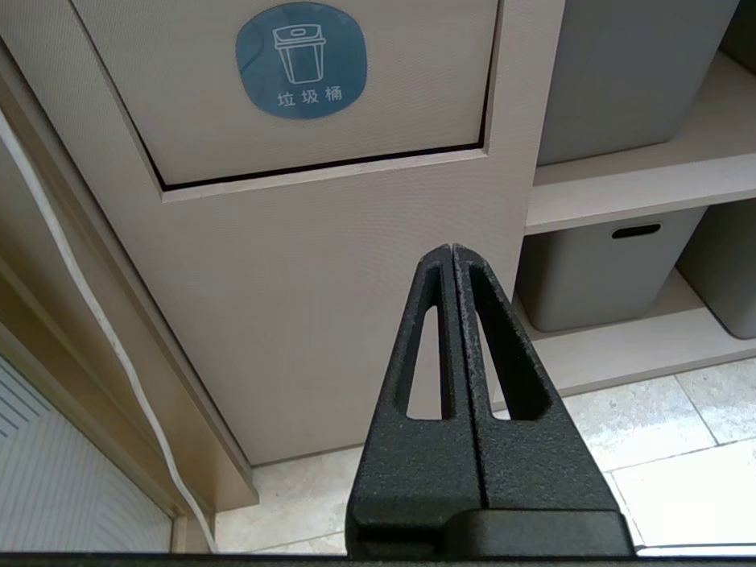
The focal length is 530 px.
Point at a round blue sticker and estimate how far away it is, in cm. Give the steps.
Pixel: (299, 48)
Edges: (237, 66), (365, 55)
Size in pixels = sqrt((365 - 237)**2 + (66 - 55)**2) = 128 px
Physical size ~ 10.0 cm
Distance from the camera = focal length * physical size / size in pixels = 530 * 10.0 / 128 = 41.4 cm
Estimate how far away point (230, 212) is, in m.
0.483
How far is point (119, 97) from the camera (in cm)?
39.7
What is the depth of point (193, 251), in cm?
50.5
